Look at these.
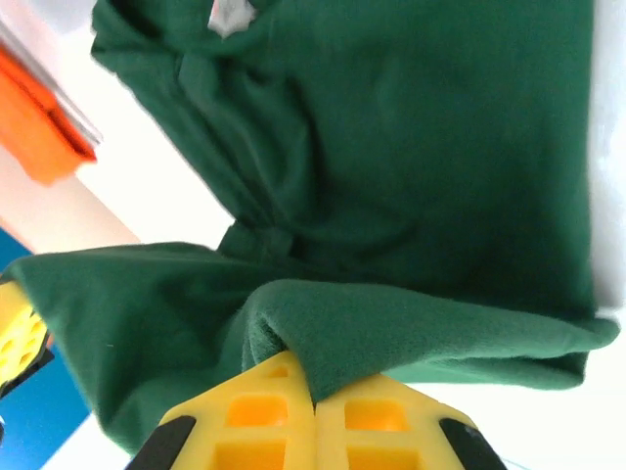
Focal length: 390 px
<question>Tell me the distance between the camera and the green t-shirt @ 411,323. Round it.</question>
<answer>About 3 inches</answer>
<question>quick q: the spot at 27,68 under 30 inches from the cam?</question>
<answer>Yep</answer>
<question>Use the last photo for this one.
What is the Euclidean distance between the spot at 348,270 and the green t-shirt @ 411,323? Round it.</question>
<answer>About 6 inches</answer>
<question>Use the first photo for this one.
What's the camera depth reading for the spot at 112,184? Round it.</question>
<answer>About 21 inches</answer>
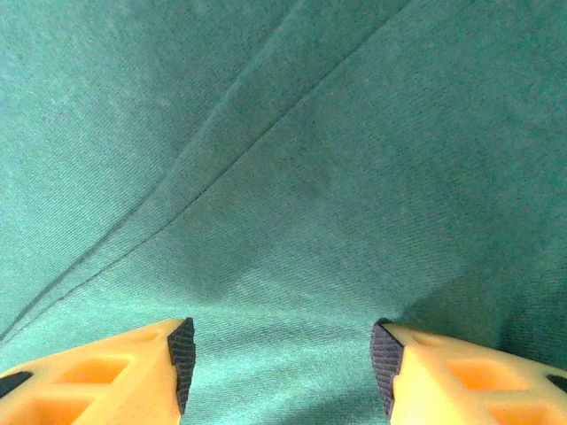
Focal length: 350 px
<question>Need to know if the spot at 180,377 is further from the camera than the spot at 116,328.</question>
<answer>Nope</answer>
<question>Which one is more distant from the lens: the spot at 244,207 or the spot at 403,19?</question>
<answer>The spot at 244,207</answer>
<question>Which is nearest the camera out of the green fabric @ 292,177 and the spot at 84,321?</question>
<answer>The green fabric @ 292,177</answer>
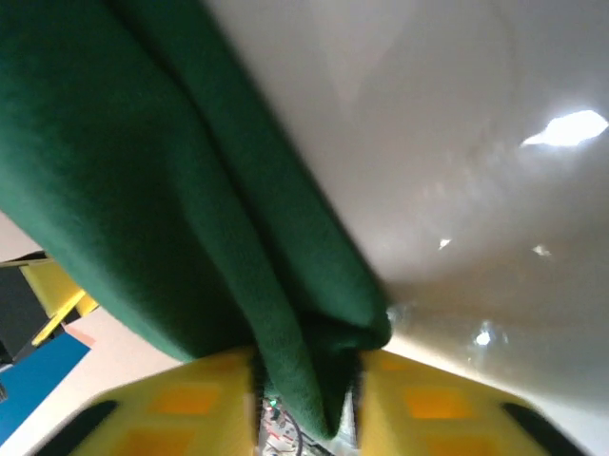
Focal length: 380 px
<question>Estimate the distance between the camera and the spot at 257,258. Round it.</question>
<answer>About 3 inches</answer>
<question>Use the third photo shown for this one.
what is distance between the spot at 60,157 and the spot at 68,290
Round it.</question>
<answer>About 7 inches</answer>
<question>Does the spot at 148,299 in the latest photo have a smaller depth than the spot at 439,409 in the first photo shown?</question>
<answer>Nope</answer>
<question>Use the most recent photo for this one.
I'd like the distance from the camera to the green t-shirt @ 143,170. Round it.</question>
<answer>About 3 inches</answer>
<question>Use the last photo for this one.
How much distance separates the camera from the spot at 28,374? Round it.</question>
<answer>About 26 inches</answer>
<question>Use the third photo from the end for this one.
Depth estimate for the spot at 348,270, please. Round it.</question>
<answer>About 9 inches</answer>
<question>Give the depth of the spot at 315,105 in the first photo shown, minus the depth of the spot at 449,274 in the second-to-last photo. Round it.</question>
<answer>4 inches</answer>
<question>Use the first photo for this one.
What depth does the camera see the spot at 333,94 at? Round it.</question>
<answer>About 7 inches</answer>
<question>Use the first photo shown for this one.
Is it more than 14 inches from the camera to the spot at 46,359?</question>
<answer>Nope</answer>
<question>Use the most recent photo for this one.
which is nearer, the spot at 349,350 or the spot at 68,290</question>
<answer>The spot at 349,350</answer>
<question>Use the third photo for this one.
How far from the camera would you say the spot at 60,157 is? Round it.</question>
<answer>About 3 inches</answer>
